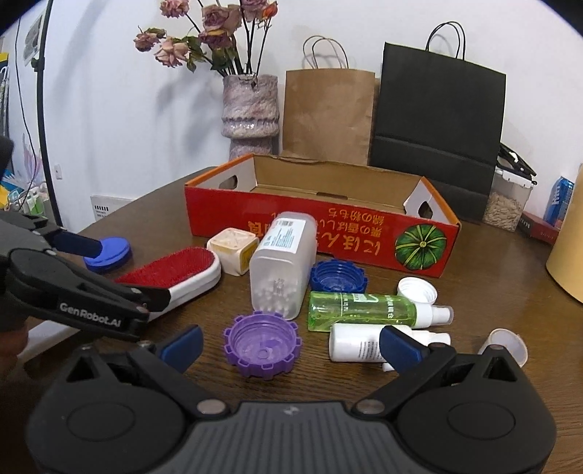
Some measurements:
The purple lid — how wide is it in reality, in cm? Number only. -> 5.2
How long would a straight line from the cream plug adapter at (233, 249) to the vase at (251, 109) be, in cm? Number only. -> 38.9
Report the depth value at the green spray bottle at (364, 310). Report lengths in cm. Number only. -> 20.0
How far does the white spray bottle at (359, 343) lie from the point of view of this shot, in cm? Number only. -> 17.8
